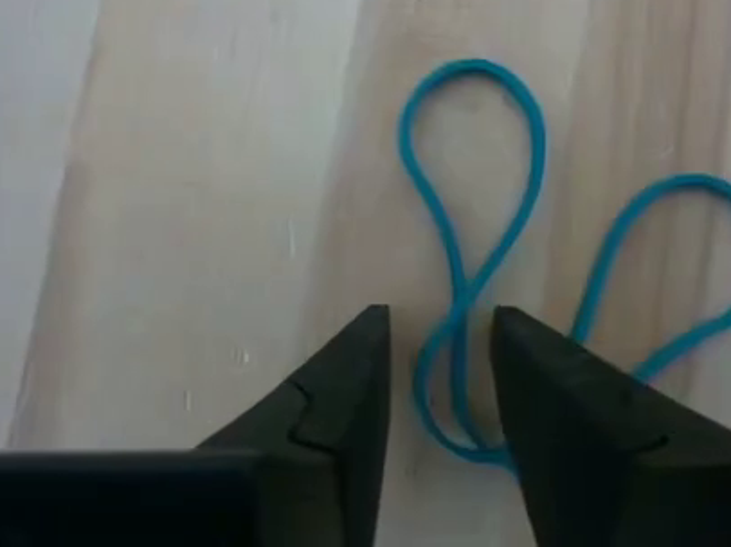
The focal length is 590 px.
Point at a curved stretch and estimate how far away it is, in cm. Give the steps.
Location: (479, 450)
Endpoints: (452, 452), (477, 59)
Apparent size = √((477 − 452)² + (452 − 59)²) = 394 px
Actual size ≈ 7.0 cm
Depth = focal length × actual size ÷ apparent size = 590 × 7.0 ÷ 394 = 10.5 cm
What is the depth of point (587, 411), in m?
0.067
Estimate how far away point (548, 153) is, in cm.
10.4
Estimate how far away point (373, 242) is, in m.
0.102
